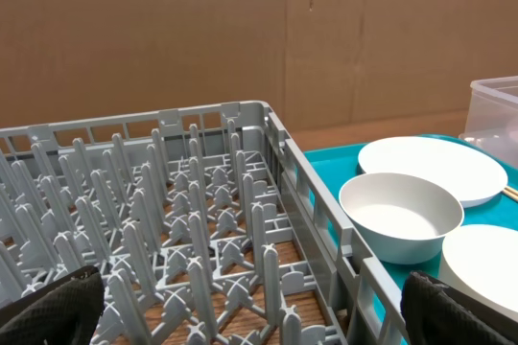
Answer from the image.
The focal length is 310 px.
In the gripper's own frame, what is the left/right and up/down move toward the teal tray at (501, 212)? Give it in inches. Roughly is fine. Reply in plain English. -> It's 12 inches right and 5 inches down.
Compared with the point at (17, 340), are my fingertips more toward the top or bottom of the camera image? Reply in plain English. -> The fingertips are closer to the top edge than the point at (17, 340).
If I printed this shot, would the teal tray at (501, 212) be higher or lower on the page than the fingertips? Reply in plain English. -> The teal tray at (501, 212) is higher in the shot.
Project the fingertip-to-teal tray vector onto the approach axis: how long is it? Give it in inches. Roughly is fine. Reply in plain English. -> 10 inches more.
